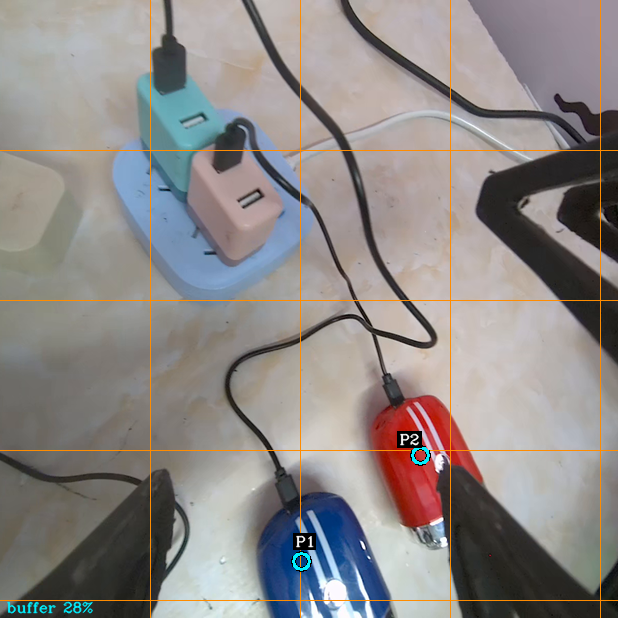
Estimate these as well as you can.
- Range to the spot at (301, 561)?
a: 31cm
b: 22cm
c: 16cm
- c
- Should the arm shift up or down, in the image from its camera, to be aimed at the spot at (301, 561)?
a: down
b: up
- a
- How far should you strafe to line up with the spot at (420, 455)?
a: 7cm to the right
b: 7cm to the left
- a
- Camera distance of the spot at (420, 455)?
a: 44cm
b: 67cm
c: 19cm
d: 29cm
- c
